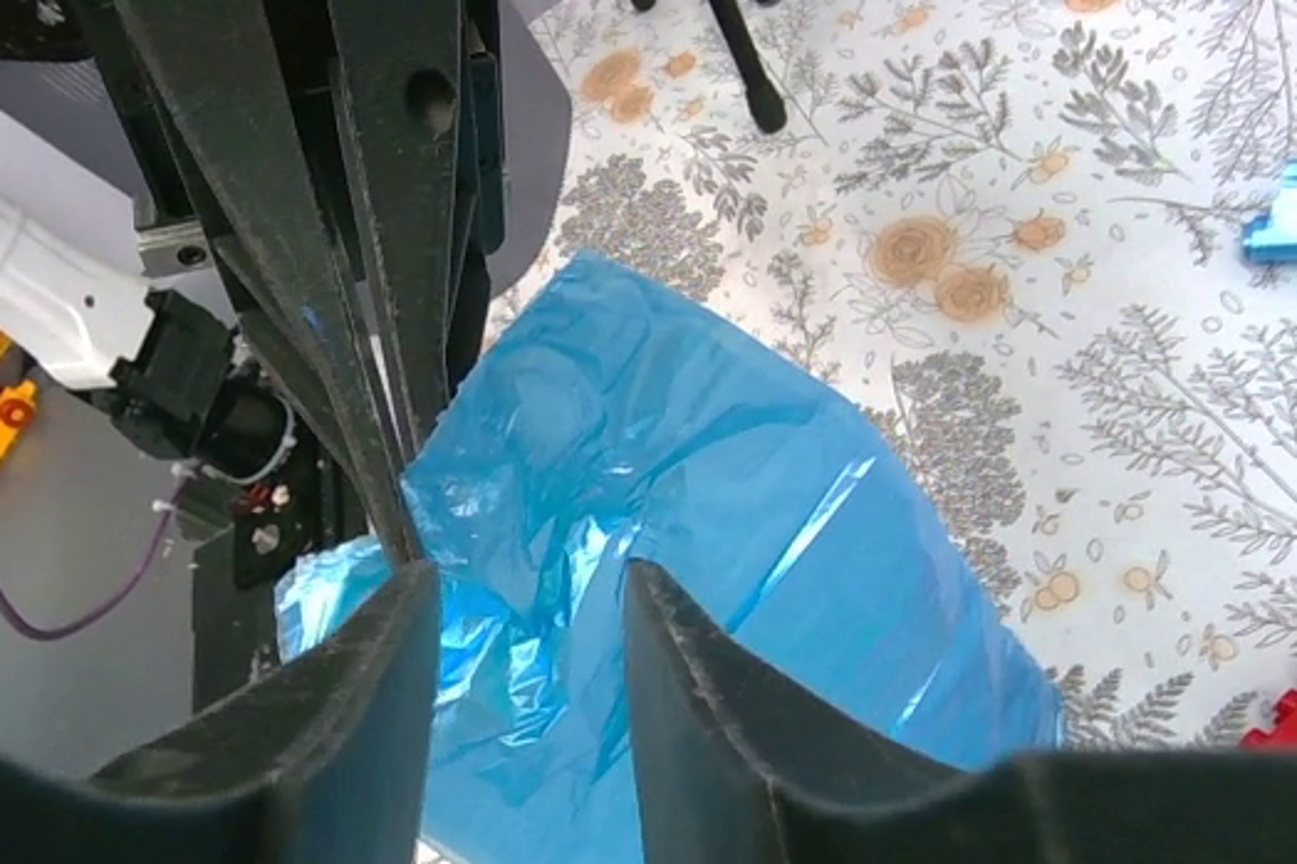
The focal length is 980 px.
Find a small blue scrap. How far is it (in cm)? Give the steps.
Pixel: (1290, 233)
Edge pixels: (1287, 167), (1287, 261)
Size in pixels = 261 - 167 = 94 px
Physical size ≈ 3.4 cm
Distance from the camera = focal length · physical size / size in pixels = 980 · 3.4 / 94 = 35.4 cm
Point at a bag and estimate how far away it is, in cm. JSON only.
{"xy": [624, 427], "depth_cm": 15.7}
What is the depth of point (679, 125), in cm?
59.2
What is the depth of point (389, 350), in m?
0.158
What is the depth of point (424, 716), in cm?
12.9
